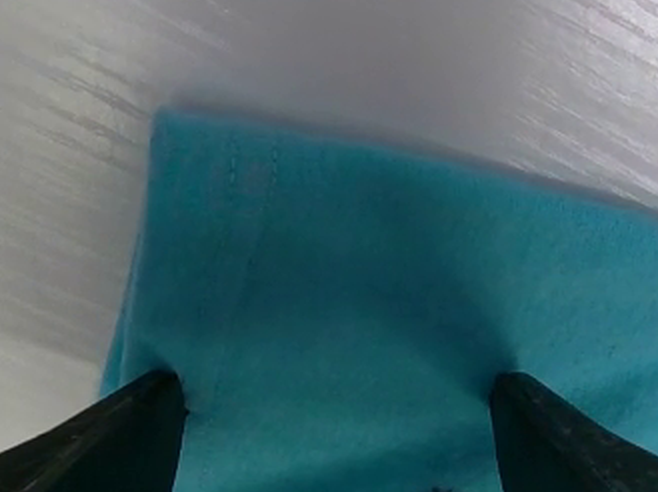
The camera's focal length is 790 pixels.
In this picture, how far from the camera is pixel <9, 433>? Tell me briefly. Looks like 16.3 centimetres.
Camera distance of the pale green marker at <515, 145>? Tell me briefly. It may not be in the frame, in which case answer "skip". skip
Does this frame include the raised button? No.
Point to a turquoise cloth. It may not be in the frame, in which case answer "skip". <377, 291>
